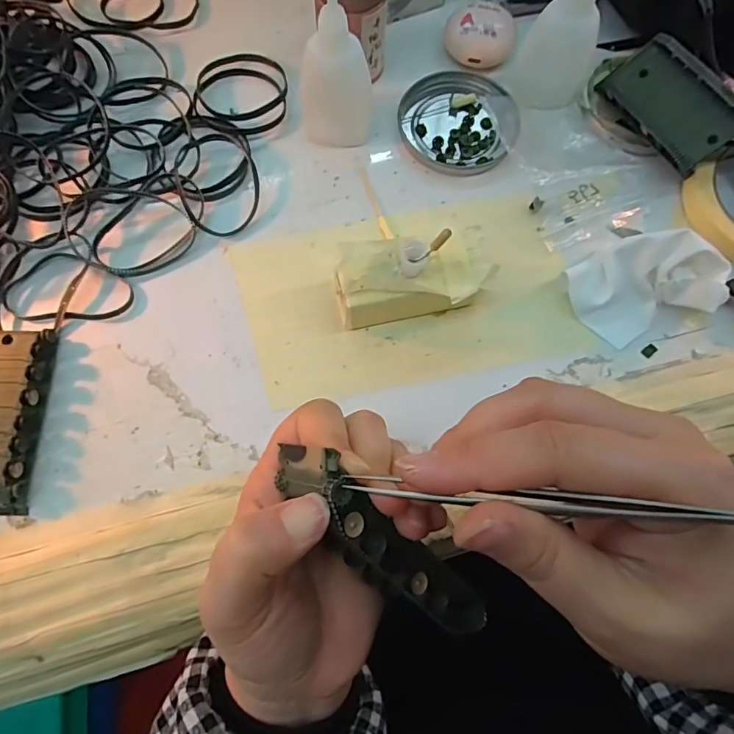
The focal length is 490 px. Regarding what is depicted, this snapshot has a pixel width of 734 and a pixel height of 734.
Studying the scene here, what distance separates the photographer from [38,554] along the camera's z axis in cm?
24.4

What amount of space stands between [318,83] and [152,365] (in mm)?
190

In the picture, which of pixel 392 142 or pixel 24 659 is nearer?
pixel 24 659

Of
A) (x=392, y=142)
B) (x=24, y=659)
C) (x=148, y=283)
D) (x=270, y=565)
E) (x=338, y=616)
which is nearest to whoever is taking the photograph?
(x=270, y=565)

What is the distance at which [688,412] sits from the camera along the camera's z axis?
0.898 ft

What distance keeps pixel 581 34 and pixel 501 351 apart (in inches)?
7.86

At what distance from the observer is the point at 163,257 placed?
0.985ft

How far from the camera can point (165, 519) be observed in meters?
0.251

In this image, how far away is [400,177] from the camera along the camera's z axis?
1.055ft

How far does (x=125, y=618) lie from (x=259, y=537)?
13.3cm

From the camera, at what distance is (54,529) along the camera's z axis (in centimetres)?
25.0

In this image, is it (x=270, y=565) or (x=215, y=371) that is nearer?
(x=270, y=565)

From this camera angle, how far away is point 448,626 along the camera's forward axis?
0.604 feet

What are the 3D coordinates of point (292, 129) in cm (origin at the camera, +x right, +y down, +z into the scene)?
(-5.1, -16.1, 33.3)

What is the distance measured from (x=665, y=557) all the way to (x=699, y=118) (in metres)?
0.284

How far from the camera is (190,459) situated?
0.264m

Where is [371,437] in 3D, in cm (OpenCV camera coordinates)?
(0.2, 2.8, 19.3)

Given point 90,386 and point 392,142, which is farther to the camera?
point 392,142

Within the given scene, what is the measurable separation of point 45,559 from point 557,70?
40.5 cm

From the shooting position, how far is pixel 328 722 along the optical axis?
209mm

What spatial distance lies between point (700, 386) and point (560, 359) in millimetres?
76

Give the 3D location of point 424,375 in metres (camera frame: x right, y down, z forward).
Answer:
(0.033, 0.005, 0.280)

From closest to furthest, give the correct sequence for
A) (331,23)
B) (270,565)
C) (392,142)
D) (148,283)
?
(270,565)
(331,23)
(148,283)
(392,142)
